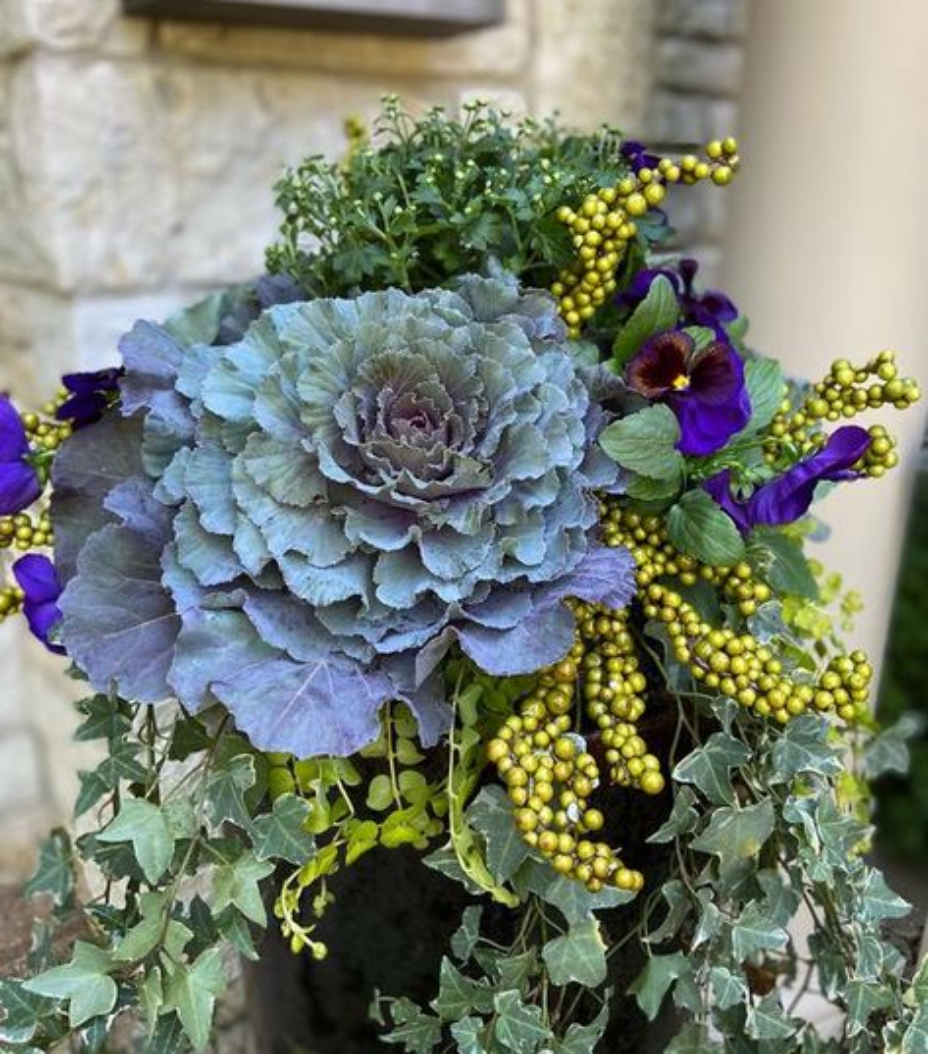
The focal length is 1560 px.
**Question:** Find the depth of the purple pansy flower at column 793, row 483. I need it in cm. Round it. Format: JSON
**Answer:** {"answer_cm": 81}

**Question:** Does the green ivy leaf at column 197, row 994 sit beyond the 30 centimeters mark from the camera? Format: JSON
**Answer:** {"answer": true}

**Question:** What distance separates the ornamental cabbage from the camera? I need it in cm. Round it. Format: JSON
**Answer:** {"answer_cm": 79}

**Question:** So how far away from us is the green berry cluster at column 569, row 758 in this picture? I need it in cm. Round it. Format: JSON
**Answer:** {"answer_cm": 78}

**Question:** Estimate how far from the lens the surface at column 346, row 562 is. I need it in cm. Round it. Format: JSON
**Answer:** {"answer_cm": 78}

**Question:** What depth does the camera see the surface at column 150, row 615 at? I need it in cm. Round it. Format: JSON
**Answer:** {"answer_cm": 79}

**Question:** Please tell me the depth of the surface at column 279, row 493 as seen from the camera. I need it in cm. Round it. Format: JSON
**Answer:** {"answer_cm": 78}

